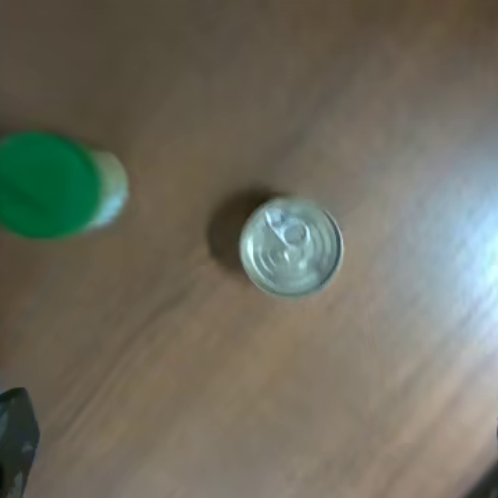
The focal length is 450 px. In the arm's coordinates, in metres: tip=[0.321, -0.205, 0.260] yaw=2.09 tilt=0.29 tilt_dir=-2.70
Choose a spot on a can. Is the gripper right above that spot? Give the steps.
Can: pixel (292, 237)
Where the gripper would land: (266, 247)
Offset right in the picture ≈ 0.020 m
Offset up in the picture ≈ 0.008 m
Picture right, in the arm's axes = (cos(yaw), sin(yaw)) = (cos(2.09), sin(2.09)) = (-0.496, 0.868)
Picture up, in the arm's axes = (-sin(yaw), cos(yaw)) = (-0.868, -0.496)
Move = offset right × picture right + offset up × picture up = 0.020 × (-0.496, 0.868) + 0.008 × (-0.868, -0.496) = (-0.017, 0.013) m
New position = tip + move = (0.321, -0.205) + (-0.017, 0.013) = (0.304, -0.192) m
Distance to move = √((-0.017)² + 0.013²) = 0.021 m
Lined up (within 0.02 m)? 0.021 ≥ 0.02, so no
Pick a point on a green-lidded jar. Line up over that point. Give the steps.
Green-lidded jar: pixel (51, 181)
Where the gripper would land: (266, 247)
Offset right in the picture ≈ -0.132 m
Offset up in the picture ≈ 0.048 m
Picture right, in the arm's axes = (cos(yaw), sin(yaw)) = (cos(2.09), sin(2.09)) = (-0.496, 0.868)
Picture up, in the arm's axes = (-sin(yaw), cos(yaw)) = (-0.868, -0.496)
Move = offset right × picture right + offset up × picture up = -0.132 × (-0.496, 0.868) + 0.048 × (-0.868, -0.496) = (0.024, -0.138) m
New position = tip + move = (0.321, -0.205) + (0.024, -0.138) = (0.345, -0.343) m
Distance to move = √(0.024² + (-0.138)²) = 0.140 m
Lined up already (within 0.02 m)? 0.140 ≥ 0.02, so no
